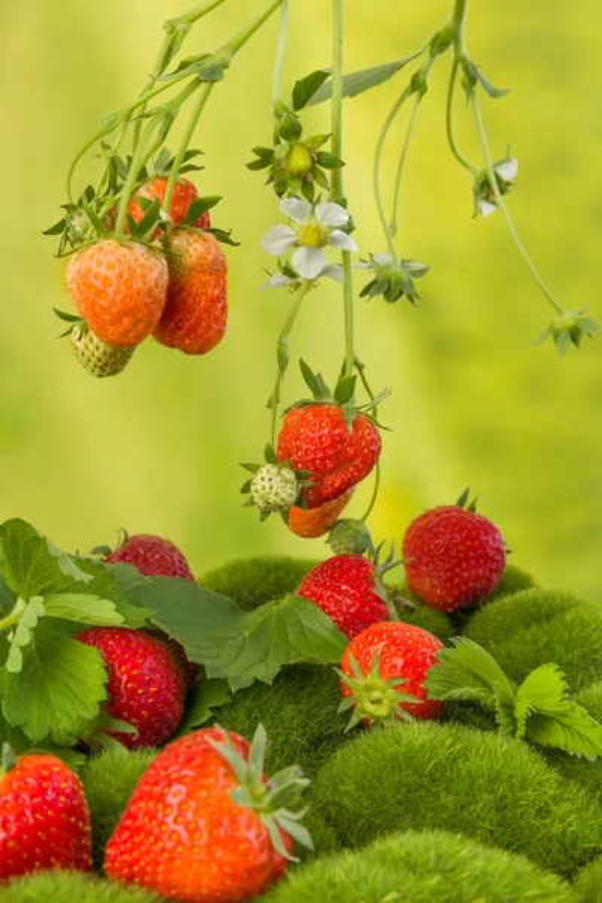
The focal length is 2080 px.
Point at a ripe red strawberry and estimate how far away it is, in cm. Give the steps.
Pixel: (194, 294)
Edge pixels: (191, 352), (197, 232)
Apparent span = √((197 − 191)² + (352 − 232)²) = 120 px
Actual span ≈ 3.4 cm
Distance = focal length × actual span ÷ apparent span = 2080 × 3.4 ÷ 120 = 58.9 cm
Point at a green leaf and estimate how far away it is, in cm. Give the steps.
Pixel: (241, 631)
Edge pixels: (136, 596), (342, 653)
Apparent span = √((342 − 136)² + (653 − 596)²) = 214 px
Actual span ≈ 6.3 cm
Distance = focal length × actual span ÷ apparent span = 2080 × 6.3 ÷ 214 = 61.2 cm
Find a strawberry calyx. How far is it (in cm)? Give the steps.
Pixel: (267, 790)
Edge pixels: (218, 726), (309, 849)
Apparent span = √((309 − 218)² + (849 − 726)²) = 153 px
Actual span ≈ 3.5 cm
Distance = focal length × actual span ÷ apparent span = 2080 × 3.5 ÷ 153 = 47.6 cm
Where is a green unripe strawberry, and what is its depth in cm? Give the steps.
Pixel: (98, 352)
Edge pixels: (69, 334), (124, 369)
Apparent span = √((124 − 69)² + (369 − 334)²) = 65 px
Actual span ≈ 1.8 cm
Distance = focal length × actual span ÷ apparent span = 2080 × 1.8 ÷ 65 = 57.6 cm
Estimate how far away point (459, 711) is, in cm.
60.0
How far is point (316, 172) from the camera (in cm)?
57.5
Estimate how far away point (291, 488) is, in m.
0.60
